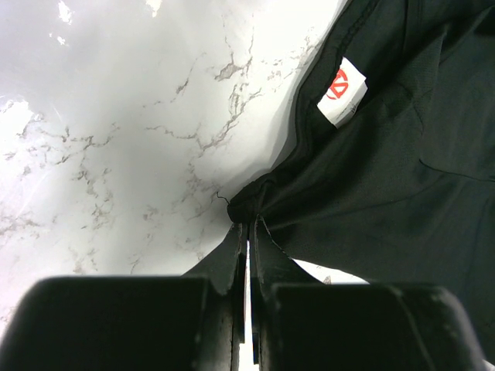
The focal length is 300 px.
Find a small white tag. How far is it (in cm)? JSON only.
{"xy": [346, 92], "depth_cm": 15.9}
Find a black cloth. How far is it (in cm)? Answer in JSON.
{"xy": [384, 197], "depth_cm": 18.8}
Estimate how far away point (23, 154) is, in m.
0.103
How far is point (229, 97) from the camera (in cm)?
13.4
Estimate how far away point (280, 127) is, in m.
0.151
